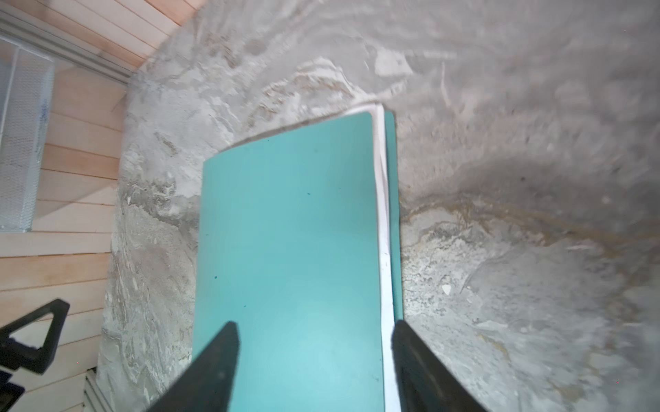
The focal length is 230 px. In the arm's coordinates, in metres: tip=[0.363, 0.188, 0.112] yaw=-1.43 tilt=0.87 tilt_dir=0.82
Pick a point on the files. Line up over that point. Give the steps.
Files: at (385, 232)
Spot straight below the gripper: (386, 294)
Gap right in the image ≈ 0.002 m
Gap up in the image ≈ 0.042 m
Image right, in the arm's axes = (cos(yaw), sin(yaw)) = (cos(-1.43), sin(-1.43)) = (0.140, -0.990)
Image up, in the arm's axes = (-sin(yaw), cos(yaw)) = (0.990, 0.140)
Move = gap right * image right + gap up * image up = 0.002 * (0.140, -0.990) + 0.042 * (0.990, 0.140) = (0.042, 0.004) m
Goal = tip + move = (0.363, 0.188) + (0.042, 0.004) = (0.405, 0.192) m
Distance to move = sqrt(0.042^2 + 0.004^2) = 0.042 m
Lined up already (within 0.02 m)? 0.042 >= 0.02, so no
